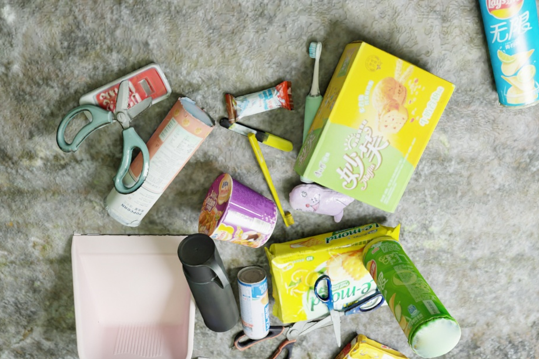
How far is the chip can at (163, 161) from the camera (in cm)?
84.1
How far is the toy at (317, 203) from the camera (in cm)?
90.5
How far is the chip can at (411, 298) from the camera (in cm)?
81.2
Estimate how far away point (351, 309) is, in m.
0.949
